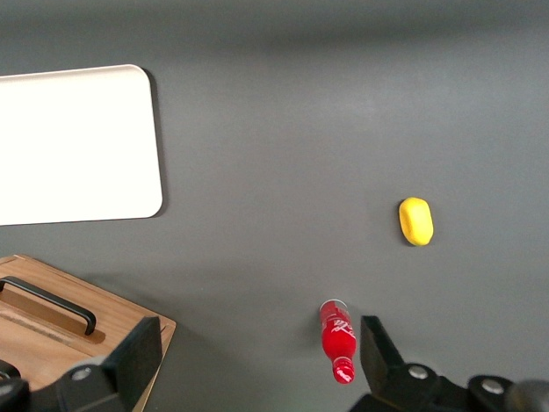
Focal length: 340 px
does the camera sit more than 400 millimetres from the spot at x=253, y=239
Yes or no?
yes
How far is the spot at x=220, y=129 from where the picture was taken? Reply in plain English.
590 millimetres or so.
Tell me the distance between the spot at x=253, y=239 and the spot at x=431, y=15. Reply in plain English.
479 millimetres or so.
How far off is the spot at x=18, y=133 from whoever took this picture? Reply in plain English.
Its depth is about 613 millimetres.
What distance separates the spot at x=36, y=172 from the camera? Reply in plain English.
The camera is 620 millimetres from the spot at x=36, y=172.
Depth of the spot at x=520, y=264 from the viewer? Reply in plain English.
Around 585 millimetres.
